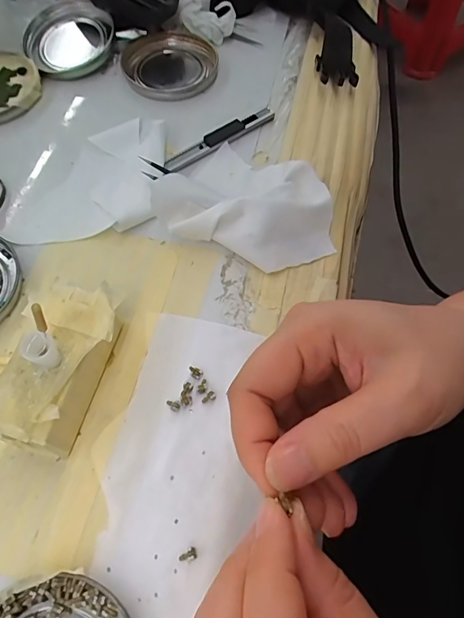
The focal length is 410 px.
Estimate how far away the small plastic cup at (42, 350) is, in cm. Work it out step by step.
Opposite edges: (22, 339), (61, 359)
Physical span across the view ≈ 2.0 cm
Apparent span = √((61 - 22)² + (359 - 339)²) = 44 px
Distance = focal length · physical span / apparent span = 410 · 2.0 / 44 = 18.6 cm
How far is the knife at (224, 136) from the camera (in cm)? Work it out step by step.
Opposite edges: (164, 168), (271, 109)
Physical span across the view ≈ 9.1 cm
Apparent span = √((271 - 164)² + (168 - 109)²) = 122 px
Distance = focal length · physical span / apparent span = 410 · 9.1 / 122 = 30.6 cm
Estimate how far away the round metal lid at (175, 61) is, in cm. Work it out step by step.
Opposite edges: (120, 63), (218, 63)
Physical span across the view ≈ 8.2 cm
Apparent span = 218 - 120 = 98 px
Distance = focal length · physical span / apparent span = 410 · 8.2 / 98 = 34.3 cm
